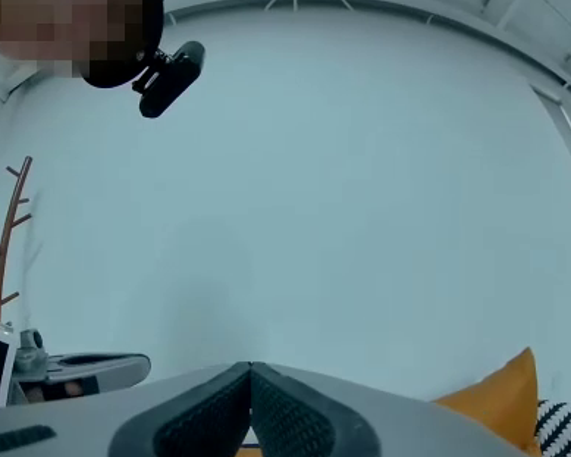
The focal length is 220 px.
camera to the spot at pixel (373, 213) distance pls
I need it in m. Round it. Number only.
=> 0.69
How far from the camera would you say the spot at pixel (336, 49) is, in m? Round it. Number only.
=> 0.94
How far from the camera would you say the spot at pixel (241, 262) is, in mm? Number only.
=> 608
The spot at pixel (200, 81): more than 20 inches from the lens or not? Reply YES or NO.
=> YES
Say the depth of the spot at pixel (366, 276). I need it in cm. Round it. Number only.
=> 63
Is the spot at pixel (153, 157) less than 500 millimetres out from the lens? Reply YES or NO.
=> NO
